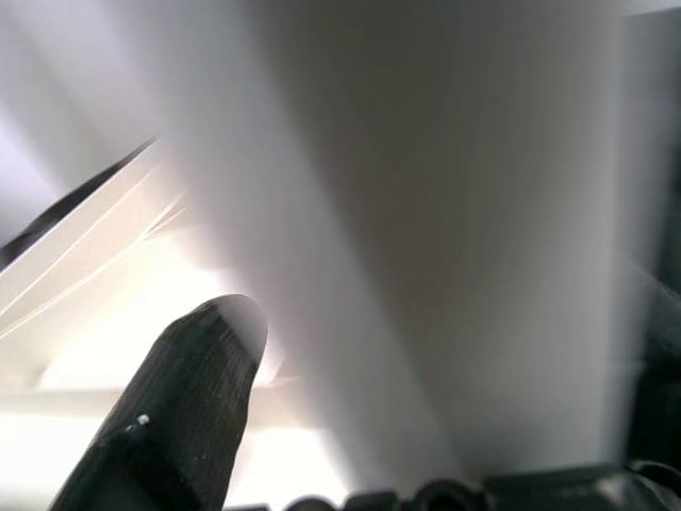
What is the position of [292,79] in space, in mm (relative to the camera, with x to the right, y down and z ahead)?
(-12, -41, 103)

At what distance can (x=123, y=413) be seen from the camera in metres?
0.062

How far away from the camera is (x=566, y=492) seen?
0.053 m

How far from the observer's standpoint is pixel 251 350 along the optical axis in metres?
0.086

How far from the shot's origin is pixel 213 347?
0.246 ft

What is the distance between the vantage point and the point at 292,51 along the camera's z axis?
10.0cm

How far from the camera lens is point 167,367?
69mm

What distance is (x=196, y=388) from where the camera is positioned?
68 millimetres

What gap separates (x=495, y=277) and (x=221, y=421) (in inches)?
2.86

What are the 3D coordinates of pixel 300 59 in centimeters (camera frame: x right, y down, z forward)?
(-1.0, -4.4, 10.0)

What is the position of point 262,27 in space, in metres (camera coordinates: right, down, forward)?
(-0.019, -0.053, 0.102)

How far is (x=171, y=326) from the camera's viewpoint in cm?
7.9

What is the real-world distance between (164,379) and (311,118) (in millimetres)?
67

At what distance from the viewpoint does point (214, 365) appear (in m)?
0.073
